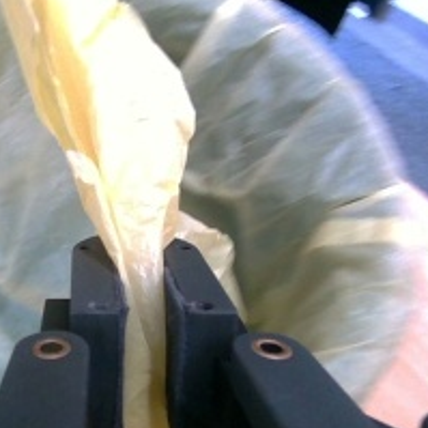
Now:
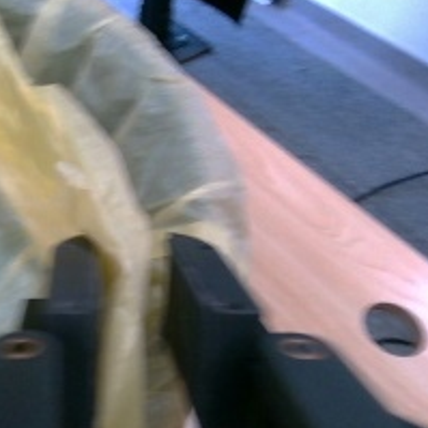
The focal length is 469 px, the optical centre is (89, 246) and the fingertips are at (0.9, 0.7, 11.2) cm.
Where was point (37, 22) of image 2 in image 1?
[214, 19]
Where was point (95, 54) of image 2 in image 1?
[271, 56]
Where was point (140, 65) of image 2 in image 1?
[313, 66]
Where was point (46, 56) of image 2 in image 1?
[219, 53]
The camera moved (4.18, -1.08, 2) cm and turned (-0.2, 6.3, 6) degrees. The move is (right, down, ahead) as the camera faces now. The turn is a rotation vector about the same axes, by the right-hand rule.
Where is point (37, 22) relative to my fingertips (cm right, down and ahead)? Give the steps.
In image 1: (214, 19)
Lens distortion: small
Without the rotation = (214, 19) rotated by (0.2, -6.3, -6) degrees = (137, 13)
Disparity in x = 137 − 37 = 100 px
Pixels from centre = 137 − 89 = 48 px
Depth = (focal length × move right − pixels from centre × move ahead) ÷ disparity = (469 × 4.18 − 48 × 2) ÷ 100 = (1960.42 − 96) ÷ 100 = 1864.42 ÷ 100 = 18.6 cm
Right of the camera = (x − centre x) × depth ÷ focal length = (37 − 89) × 18.6 ÷ 469 = -2.1 cm
Down from the camera = (y − centre y) × depth ÷ focal length = (22 − 246) × 18.6 ÷ 469 = -8.9 cm
From the fingertips = (right, down, depth) − fingertips = (-2.1, -8.9, 18.6) − (0.9, 0.7, 11.2) = (-3.0, -9.6, 7.4) cm
Is that point where the fingertips would close? no
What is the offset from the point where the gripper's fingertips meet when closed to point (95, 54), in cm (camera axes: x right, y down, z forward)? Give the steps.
In image 1: (271, 56)
Lens distortion: small
Without the rotation = (271, 56) rotated by (0.2, -6.3, -6) degrees = (194, 46)
Disparity in x = 194 − 95 = 99 px
Pixels from centre = 194 − 89 = 105 px
Depth = (focal length × move right − pixels from centre × move ahead) ÷ disparity = (469 × 4.18 − 105 × 2) ÷ 99 = (1960.42 − 210) ÷ 99 = 1750.42 ÷ 99 = 17.7 cm
Right of the camera = (x − centre x) × depth ÷ focal length = (95 − 89) × 17.7 ÷ 469 = 0.2 cm
Down from the camera = (y − centre y) × depth ÷ focal length = (54 − 246) × 17.7 ÷ 469 = -7.2 cm
From the fingertips = (right, down, depth) − fingertips = (0.2, -7.2, 17.7) − (0.9, 0.7, 11.2) = (-0.7, -7.9, 6.5) cm
Is that point where the fingertips would close? no
